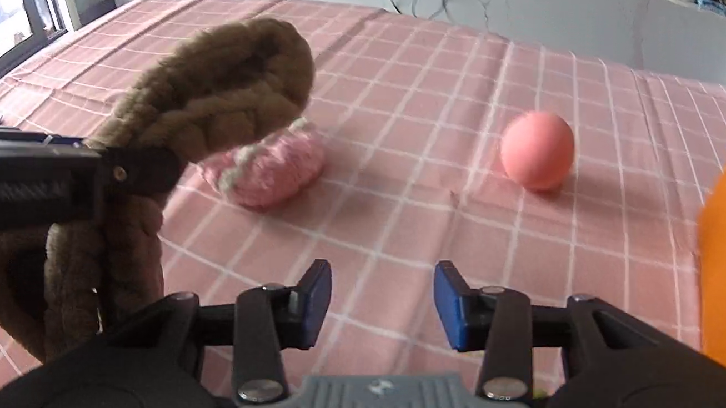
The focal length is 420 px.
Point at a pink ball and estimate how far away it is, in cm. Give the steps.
Pixel: (538, 149)
Edges: (533, 192), (540, 111)
Span in pixels = √((540 - 533)² + (192 - 111)²) = 81 px
Actual span ≈ 5.2 cm
Distance = focal length · actual span / span in pixels = 420 · 5.2 / 81 = 27.0 cm
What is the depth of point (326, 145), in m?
0.31
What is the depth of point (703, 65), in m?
1.10
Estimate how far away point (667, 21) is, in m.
1.08
